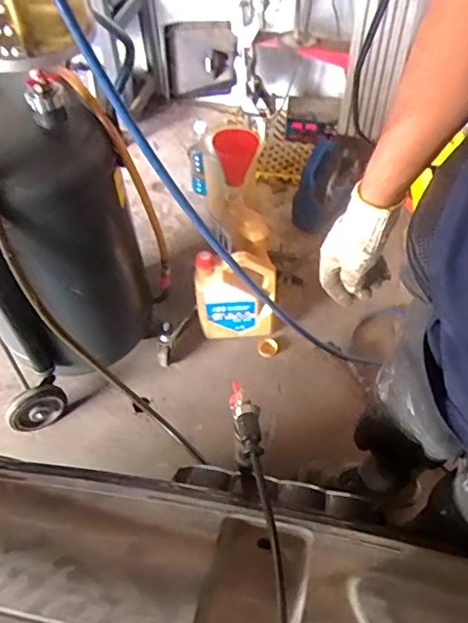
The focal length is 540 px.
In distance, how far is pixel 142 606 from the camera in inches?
19.41

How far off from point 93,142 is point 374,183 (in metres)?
0.68

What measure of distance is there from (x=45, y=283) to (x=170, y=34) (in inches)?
48.99

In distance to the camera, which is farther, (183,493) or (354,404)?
(354,404)

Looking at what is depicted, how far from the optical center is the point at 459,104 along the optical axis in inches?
18.65

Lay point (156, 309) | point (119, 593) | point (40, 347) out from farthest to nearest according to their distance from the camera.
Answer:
point (156, 309)
point (40, 347)
point (119, 593)

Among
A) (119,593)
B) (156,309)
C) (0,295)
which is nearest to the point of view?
(119,593)

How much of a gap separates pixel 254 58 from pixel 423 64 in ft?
5.07

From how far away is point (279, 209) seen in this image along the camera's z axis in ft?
6.18

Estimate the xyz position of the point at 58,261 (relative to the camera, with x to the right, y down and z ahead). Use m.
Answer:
(-0.347, -0.097, 1.101)

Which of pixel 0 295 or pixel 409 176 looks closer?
pixel 409 176

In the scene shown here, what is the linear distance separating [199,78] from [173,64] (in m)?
0.10

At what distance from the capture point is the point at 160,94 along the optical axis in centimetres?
234.5

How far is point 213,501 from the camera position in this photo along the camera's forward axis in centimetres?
59.8

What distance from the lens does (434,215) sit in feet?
1.59

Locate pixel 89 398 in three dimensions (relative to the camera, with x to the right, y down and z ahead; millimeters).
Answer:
(-382, 234, 1438)

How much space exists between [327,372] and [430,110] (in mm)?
1025

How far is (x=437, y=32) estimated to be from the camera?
443mm

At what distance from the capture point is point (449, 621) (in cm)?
46.7

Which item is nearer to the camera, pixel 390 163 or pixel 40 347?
pixel 390 163

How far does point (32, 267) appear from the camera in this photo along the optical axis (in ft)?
3.46

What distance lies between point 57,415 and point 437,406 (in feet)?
3.66

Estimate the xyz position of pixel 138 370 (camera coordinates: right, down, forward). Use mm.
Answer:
(-257, 162, 1464)
